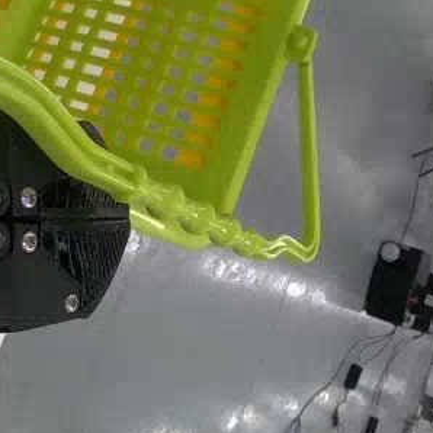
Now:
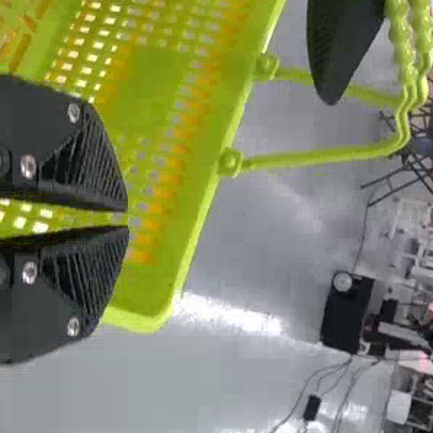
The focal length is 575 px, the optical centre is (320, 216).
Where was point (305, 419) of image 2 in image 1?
[346, 387]
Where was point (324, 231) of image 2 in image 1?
[374, 199]
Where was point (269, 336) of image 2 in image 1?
[314, 301]
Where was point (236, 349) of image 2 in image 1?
[280, 312]
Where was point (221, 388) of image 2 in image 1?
[264, 350]
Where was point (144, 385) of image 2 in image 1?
[188, 341]
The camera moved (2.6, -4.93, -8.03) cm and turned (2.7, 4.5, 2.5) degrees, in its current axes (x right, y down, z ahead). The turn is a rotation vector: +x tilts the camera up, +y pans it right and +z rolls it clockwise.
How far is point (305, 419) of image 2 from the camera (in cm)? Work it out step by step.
Same point in image 1: (346, 387)
Lens distortion: small
Without the rotation = (346, 387) rotated by (-2.7, -4.5, -2.5) degrees = (309, 416)
Disparity in x = 309 - 305 = 4 px, too small to triangulate
Depth: about 445.1 cm
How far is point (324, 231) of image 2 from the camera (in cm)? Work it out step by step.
Same point in image 1: (374, 199)
Lens distortion: small
Without the rotation = (374, 199) rotated by (-2.7, -4.5, -2.5) degrees = (328, 225)
Disparity in y = 225 - 231 = -6 px, too small to triangulate
Depth: about 398.8 cm
